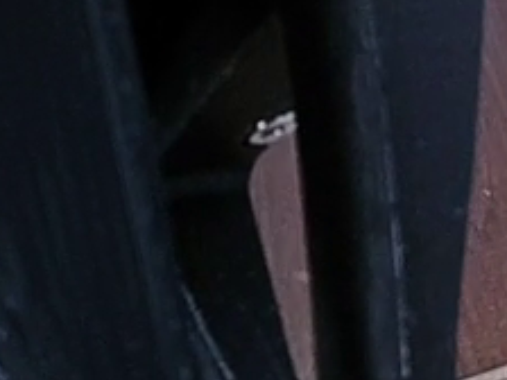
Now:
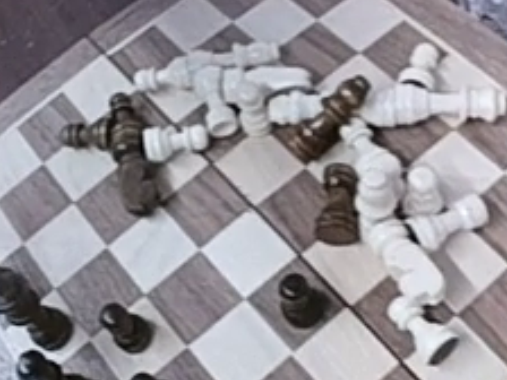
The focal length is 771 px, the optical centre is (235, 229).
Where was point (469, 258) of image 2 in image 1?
out of view
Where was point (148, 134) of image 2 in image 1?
out of view
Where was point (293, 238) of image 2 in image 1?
out of view
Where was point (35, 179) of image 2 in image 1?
out of view
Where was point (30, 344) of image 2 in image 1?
out of view
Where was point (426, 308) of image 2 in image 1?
out of view
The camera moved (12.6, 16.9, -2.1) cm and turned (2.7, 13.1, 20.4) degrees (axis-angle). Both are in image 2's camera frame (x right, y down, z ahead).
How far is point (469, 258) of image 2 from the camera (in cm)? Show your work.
Same point in image 1: out of view, so can't triangulate
Estimated depth ≈ 29.5 cm
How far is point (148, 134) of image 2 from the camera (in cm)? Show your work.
Same point in image 1: out of view, so can't triangulate
Estimated depth ≈ 33.9 cm
